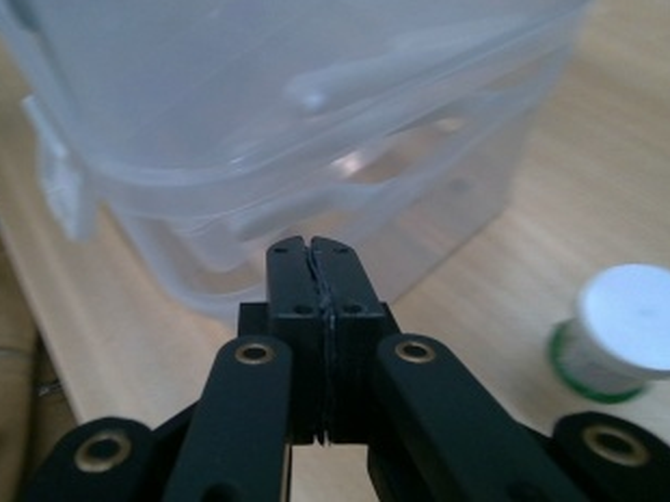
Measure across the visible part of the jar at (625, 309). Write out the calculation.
Physical size ≈ 4.1 cm
Opposite edges: (610, 267), (652, 380)
Size in the image = √((652 - 610)² + (380 - 267)²) = 121 px
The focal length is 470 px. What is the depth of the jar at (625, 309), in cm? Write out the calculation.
Distance = focal length × physical size / size in the image = 470 × 4.1 / 121 = 15.9 cm
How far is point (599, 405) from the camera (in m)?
0.20
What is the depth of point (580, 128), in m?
0.27
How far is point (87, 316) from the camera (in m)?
0.29
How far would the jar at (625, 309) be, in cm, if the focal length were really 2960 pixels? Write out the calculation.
Distance = focal length × physical size / size in the image = 2960 × 4.1 / 121 = 100.3 cm
